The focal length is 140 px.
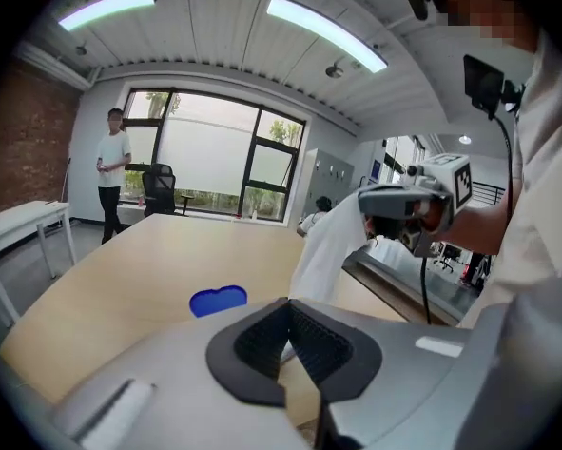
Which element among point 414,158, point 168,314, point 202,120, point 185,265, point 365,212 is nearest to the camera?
point 365,212

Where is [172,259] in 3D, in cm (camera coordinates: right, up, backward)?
(-38.2, -11.8, -43.2)

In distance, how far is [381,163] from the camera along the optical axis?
3.268 metres

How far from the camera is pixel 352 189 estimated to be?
10.088 feet

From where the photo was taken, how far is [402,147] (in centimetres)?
344.1

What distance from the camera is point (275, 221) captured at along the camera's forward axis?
3.099 meters

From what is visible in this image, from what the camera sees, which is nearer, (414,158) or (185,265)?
(185,265)

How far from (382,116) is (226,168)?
318.1 cm

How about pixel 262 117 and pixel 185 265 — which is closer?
pixel 185 265

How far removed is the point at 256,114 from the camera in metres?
2.432

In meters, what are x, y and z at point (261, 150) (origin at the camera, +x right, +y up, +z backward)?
(-0.385, 1.479, -2.681)

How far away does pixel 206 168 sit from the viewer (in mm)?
2489

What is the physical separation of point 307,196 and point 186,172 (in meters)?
2.298

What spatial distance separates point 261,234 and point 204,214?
7.077 feet

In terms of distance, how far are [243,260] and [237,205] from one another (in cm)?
248.3

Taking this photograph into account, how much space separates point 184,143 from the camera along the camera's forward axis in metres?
2.199

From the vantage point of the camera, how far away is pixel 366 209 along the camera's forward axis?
152 millimetres
